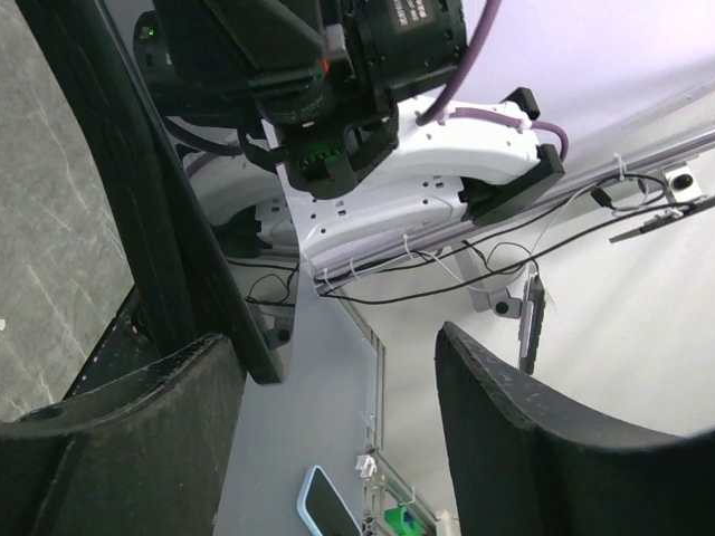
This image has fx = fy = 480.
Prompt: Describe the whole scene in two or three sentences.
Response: The view is tilted and shows a workspace with black and white robot arm parts, purple cables and a metal frame with thin wires running along it. Two dark gripper fingers reach in from the bottom edge, with a phone-like object with a dark face lying on a pale surface between them. A grey, marbled floor shows on the left, and there is a small green item near the bottom.

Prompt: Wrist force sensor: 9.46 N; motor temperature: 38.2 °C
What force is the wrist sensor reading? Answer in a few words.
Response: 9.46 N

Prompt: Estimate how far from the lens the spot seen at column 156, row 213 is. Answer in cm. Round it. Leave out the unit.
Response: 11

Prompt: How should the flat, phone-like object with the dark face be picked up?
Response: Grip it gently by its edges so the dark face isn't scratched or pressed hard.

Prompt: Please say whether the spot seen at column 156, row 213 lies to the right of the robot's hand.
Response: no

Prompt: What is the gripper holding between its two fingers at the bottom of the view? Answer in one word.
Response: Nothing

